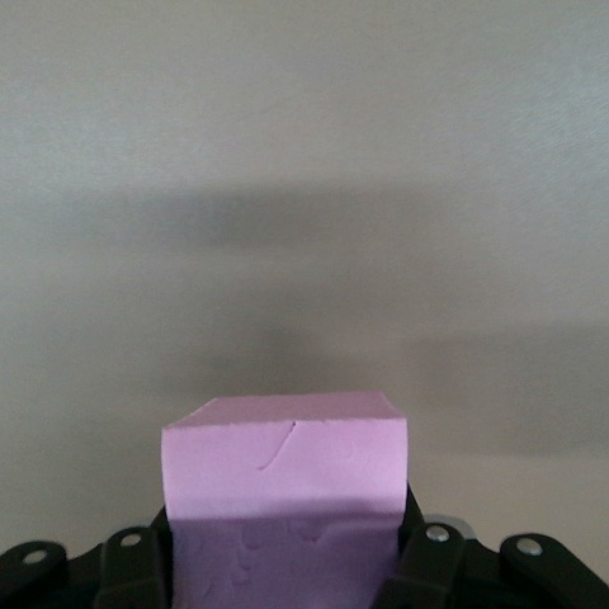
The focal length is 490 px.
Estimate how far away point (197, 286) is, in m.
0.283
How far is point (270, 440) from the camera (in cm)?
11.6
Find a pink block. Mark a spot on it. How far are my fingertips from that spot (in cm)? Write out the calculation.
Where the fingertips would meet: pixel (296, 485), depth: about 16.4 cm
Pink block: pixel (284, 485), depth: about 11.6 cm
Ahead = object depth - fingertip depth = 11.6 - 16.4 = -4.8 cm
Right of the fingertips: about 0.0 cm
Down from the fingertips: about -1.7 cm
Straight-line distance = sqrt(ahead^2 + right^2 + down^2) = sqrt((-4.8)^2 + 0.0^2 + (-1.7)^2) = 5.1 cm
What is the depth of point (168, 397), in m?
0.307
